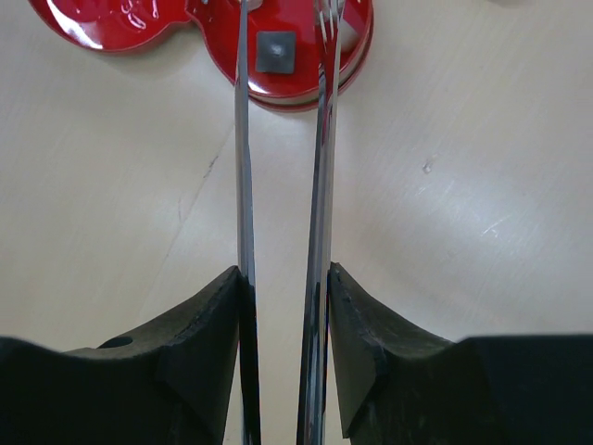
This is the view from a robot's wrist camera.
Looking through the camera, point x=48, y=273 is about 31.9 centimeters away.
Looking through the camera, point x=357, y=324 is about 8.5 centimeters away.
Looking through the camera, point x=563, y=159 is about 23.4 centimeters away.
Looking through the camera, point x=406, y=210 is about 25.7 centimeters away.
